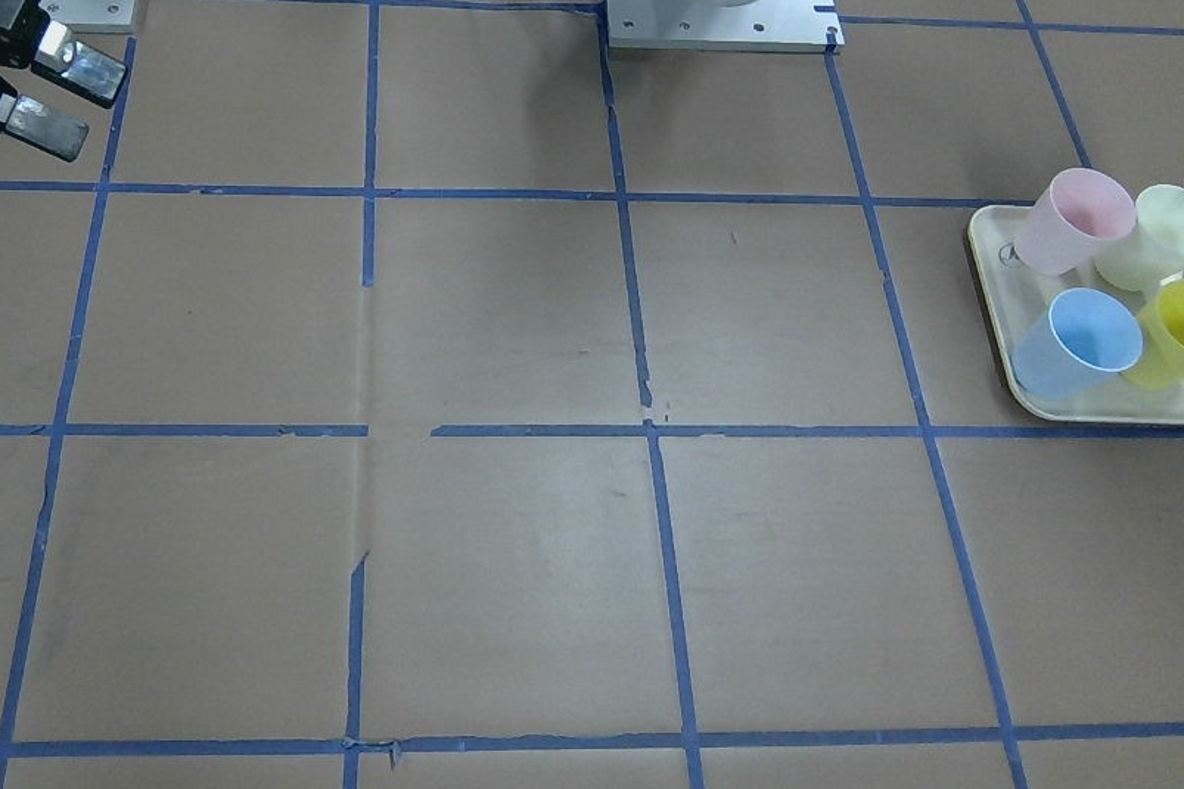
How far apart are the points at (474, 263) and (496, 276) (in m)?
0.024
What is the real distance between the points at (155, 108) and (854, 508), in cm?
73.3
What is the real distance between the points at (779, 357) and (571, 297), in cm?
18.9
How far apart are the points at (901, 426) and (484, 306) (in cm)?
36.9
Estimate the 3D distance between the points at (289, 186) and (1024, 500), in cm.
69.1
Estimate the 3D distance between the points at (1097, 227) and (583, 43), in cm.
50.8
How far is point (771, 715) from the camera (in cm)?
75.5
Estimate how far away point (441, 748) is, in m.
0.735
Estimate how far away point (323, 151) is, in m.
0.991
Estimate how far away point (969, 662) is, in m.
0.781
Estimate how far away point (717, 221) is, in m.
0.972
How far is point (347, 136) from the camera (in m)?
0.998
